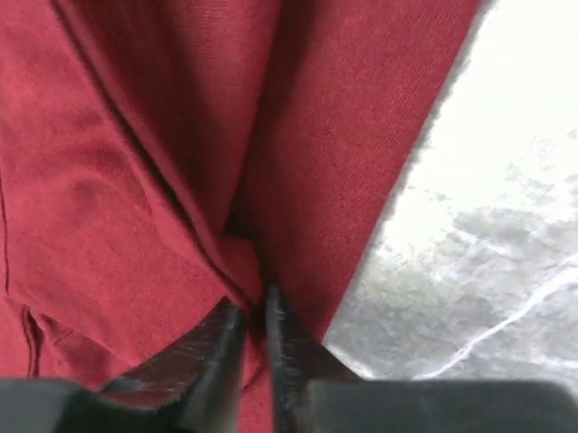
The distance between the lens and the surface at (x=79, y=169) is 6 inches.
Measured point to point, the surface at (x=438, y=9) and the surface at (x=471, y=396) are 4 inches apart.
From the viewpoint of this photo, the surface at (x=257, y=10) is 4 inches away.
